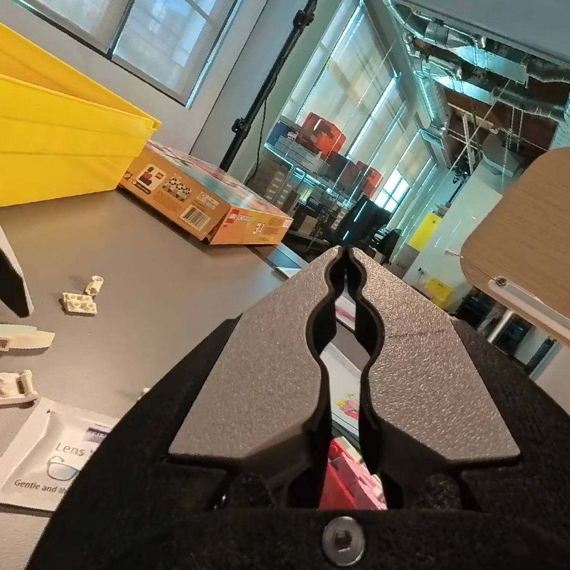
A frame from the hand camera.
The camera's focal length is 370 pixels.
For this image, determine the depth of the surface at [567, 373].
Options: 3.16 m | 1.78 m
3.16 m

I need to know which is nearer the camera, the surface at [125, 67] or the surface at [390, 28].
Options: the surface at [390, 28] | the surface at [125, 67]
the surface at [125, 67]

depth of the surface at [460, 73]
Options: 11.57 m | 6.67 m | 3.85 m
3.85 m

Do you think the surface at [100, 124] or the surface at [491, 418] is closer to the camera?
Options: the surface at [491, 418] | the surface at [100, 124]
the surface at [491, 418]

Depth estimate for the surface at [138, 195], please.
Options: 0.97 m | 0.51 m
0.51 m

